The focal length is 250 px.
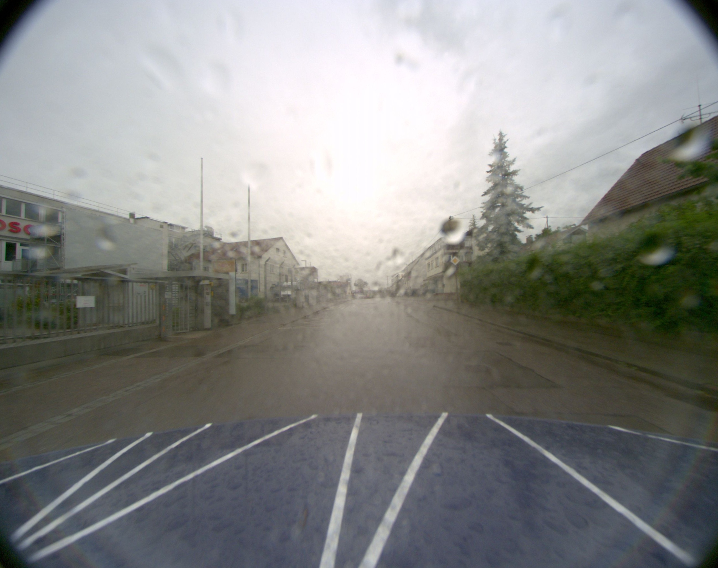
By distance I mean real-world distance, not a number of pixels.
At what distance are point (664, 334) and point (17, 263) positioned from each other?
149ft

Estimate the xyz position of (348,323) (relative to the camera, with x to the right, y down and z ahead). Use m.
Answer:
(-0.57, 1.73, 11.95)

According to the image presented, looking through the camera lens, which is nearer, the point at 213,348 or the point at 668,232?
the point at 668,232

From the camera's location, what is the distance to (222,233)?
5189 centimetres

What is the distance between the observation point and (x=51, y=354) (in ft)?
19.6

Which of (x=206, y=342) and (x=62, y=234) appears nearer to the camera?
(x=206, y=342)

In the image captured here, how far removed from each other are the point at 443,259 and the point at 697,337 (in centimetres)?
3134

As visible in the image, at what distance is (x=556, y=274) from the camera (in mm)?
8596

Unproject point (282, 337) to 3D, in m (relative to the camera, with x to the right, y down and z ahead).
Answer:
(-2.85, 1.83, 9.17)

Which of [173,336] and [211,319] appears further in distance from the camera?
[211,319]

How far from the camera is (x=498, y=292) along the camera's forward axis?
1278cm

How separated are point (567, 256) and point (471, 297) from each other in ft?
28.5

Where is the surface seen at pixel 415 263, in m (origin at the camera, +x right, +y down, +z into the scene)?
(14.61, -6.22, 67.03)

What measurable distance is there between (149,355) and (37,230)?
112 feet

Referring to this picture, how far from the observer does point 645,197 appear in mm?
14055

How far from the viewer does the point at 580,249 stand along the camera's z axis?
7556mm

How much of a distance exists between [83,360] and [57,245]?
3356cm

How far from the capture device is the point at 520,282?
10768 mm

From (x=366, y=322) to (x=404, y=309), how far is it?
20.4 ft

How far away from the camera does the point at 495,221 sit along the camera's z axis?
15563 mm

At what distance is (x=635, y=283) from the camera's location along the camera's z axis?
5966 mm

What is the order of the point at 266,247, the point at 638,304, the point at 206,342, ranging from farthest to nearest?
the point at 266,247, the point at 206,342, the point at 638,304

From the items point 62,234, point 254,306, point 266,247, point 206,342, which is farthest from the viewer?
point 266,247
